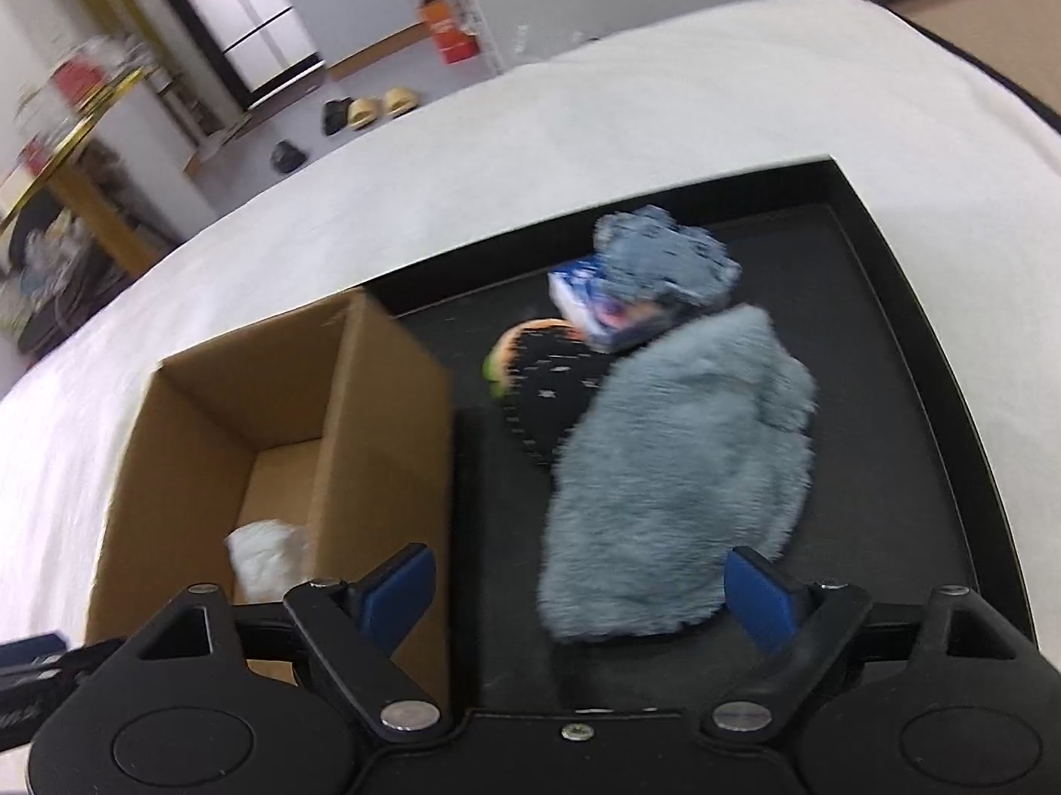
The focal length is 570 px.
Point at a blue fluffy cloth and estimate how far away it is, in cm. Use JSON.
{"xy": [690, 456], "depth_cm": 17.6}
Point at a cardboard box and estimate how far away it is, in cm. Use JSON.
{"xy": [307, 381], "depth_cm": 26.1}
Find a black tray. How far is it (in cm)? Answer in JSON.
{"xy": [904, 511], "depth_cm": 20.0}
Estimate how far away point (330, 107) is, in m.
1.702
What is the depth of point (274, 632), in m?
0.079
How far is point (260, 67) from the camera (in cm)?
229.1
